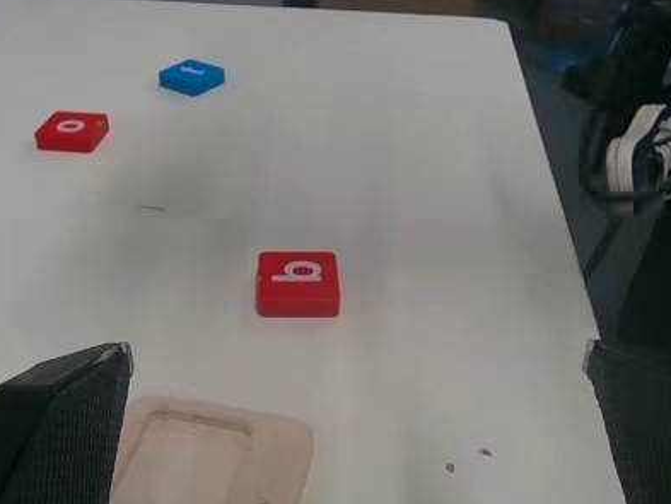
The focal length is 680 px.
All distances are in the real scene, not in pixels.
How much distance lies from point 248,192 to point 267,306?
10.2 centimetres

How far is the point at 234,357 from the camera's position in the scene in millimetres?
241

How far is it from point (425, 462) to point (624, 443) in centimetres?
11.9

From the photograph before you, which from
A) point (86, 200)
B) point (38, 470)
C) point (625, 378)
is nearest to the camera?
point (38, 470)

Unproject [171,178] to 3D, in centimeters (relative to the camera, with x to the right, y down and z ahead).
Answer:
(-8.5, -3.8, 35.5)

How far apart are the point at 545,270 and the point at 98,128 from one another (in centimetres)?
25.1

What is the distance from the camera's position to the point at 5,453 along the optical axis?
6.4 cm

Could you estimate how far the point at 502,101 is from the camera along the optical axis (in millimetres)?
467

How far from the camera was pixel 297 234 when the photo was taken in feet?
1.013

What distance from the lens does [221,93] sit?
0.456 metres

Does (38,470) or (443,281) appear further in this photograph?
(443,281)

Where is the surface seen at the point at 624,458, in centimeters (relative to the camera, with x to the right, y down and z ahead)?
(4.0, 2.8, 9.3)

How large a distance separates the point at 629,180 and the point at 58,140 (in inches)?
27.85

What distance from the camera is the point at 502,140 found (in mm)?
414

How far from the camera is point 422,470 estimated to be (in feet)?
0.665

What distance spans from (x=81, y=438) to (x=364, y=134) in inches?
13.81

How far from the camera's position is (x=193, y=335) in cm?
25.1

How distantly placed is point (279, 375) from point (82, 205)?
6.03 inches

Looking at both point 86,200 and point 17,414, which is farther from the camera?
point 86,200

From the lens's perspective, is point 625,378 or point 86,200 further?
point 86,200

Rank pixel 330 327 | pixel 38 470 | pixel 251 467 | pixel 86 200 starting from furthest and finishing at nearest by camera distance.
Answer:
1. pixel 86 200
2. pixel 330 327
3. pixel 251 467
4. pixel 38 470

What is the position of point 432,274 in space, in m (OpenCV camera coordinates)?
(0.041, 0.010, 0.292)

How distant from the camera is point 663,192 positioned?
87.9 cm
